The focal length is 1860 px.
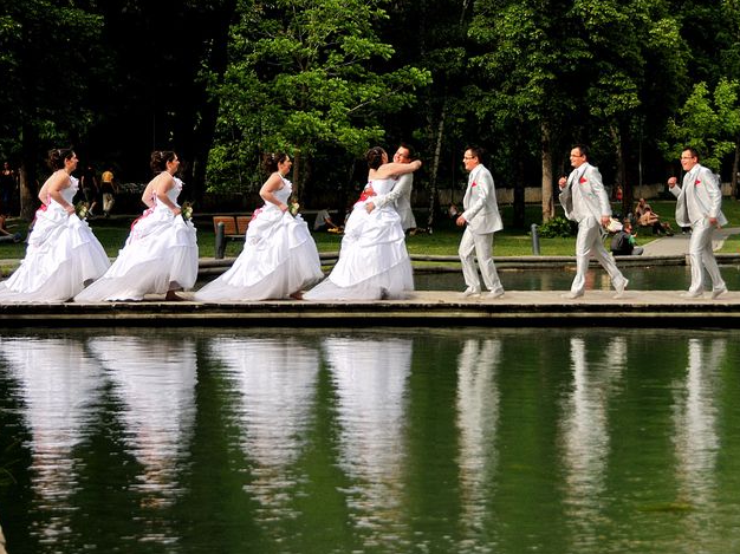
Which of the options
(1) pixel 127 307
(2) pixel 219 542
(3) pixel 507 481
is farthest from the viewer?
(1) pixel 127 307

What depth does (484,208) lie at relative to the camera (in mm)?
23294

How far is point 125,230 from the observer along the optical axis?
177 feet

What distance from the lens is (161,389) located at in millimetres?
15464

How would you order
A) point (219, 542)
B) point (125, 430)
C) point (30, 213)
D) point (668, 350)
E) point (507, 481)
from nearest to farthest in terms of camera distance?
point (219, 542) < point (507, 481) < point (125, 430) < point (668, 350) < point (30, 213)

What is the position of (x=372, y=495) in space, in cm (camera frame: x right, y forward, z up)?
(2, 1034, -122)

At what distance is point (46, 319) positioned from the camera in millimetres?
22552

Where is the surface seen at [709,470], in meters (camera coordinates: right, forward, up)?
(2.03, 11.11, -1.16)

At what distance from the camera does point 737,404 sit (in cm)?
1433

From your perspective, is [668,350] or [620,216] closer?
[668,350]

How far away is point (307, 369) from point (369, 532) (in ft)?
25.8

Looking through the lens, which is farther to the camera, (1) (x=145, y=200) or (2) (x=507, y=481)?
(1) (x=145, y=200)

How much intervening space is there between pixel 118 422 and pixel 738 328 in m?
10.4

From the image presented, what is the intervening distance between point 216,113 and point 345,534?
52.0 meters

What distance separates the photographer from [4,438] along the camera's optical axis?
12590 millimetres

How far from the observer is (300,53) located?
57.4m

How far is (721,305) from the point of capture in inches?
877

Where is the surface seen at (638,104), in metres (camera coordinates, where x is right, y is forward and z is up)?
(8.51, 58.86, 5.46)

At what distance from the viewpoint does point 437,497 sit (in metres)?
10.3

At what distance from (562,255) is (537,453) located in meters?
32.3

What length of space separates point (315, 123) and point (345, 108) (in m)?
2.33

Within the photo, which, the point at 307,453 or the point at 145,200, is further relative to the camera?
the point at 145,200

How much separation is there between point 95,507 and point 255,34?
5143 cm
